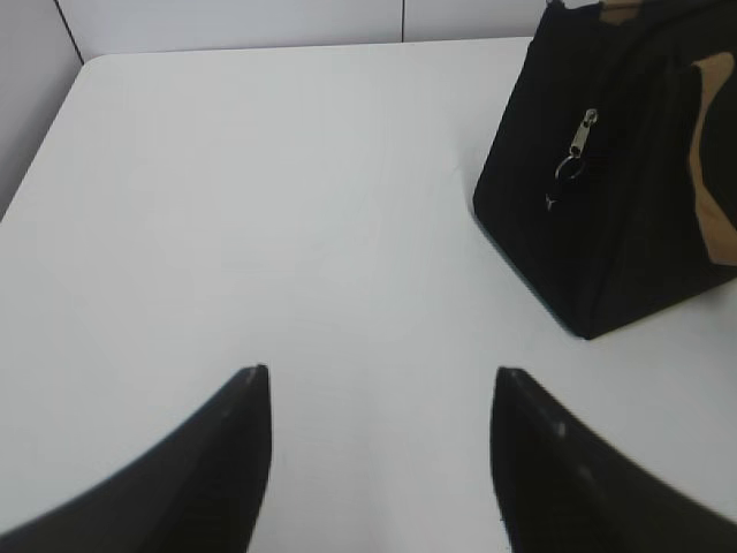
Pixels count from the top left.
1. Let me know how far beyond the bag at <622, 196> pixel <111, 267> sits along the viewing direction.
Pixel <111, 267> is 0.119 metres farther back.
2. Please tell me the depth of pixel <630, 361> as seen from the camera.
Looks like 0.401 metres.
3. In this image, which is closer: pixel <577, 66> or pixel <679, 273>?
Pixel <577, 66> is closer to the camera.
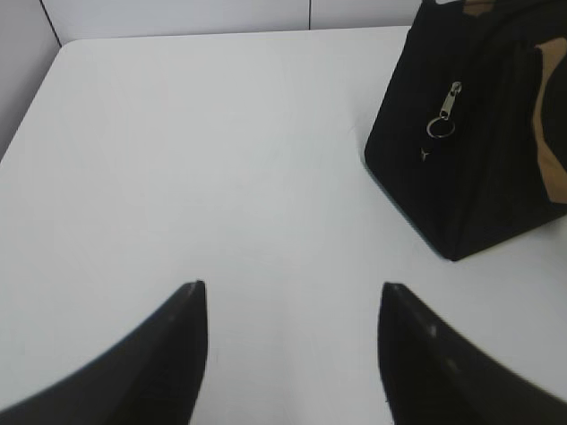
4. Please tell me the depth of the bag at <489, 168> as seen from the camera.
Looks like 0.350 metres.
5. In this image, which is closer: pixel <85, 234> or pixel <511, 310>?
Pixel <511, 310> is closer to the camera.
